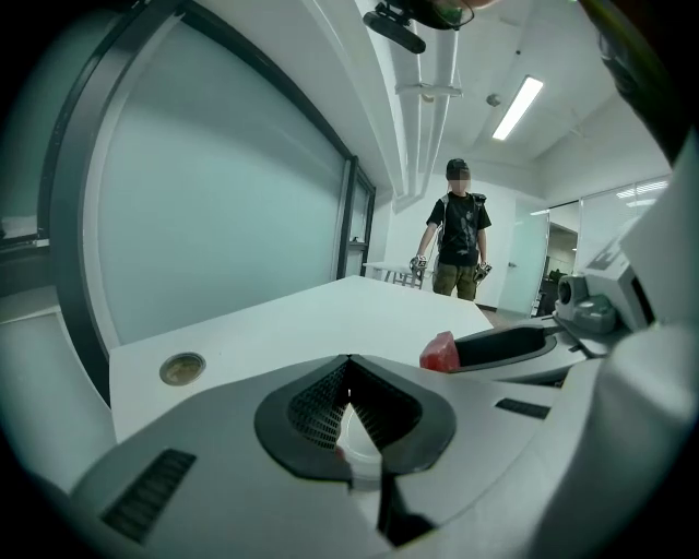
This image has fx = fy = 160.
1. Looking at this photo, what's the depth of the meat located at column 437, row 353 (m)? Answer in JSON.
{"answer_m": 0.11}
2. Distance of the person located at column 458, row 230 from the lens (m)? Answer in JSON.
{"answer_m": 1.26}
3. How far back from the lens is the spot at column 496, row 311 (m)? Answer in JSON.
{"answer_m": 2.72}
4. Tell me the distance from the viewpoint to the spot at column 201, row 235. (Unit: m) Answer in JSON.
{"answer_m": 0.49}
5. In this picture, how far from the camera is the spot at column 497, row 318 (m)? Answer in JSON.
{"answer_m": 2.53}
